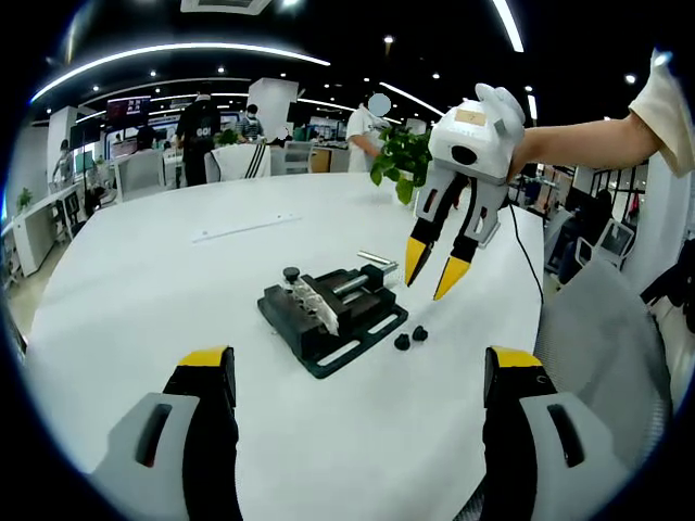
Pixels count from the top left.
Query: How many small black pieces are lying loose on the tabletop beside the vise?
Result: There are two small black pieces lying loose on the tabletop.
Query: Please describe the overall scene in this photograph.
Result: A dark vise rests on a large white table, with a pale piece fixed along it and small black pieces lying nearby. An arm reaches in from the right with a white gripper that has yellow-tipped black fingers, and the jaws of another gripper appear in the foreground. Behind the table is an office-like space with people, chairs, a green plant and bright ceiling lights.
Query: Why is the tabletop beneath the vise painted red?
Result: The tabletop beneath the vise is not red; it is white.
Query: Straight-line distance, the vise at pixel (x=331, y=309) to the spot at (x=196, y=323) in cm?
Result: 17.6
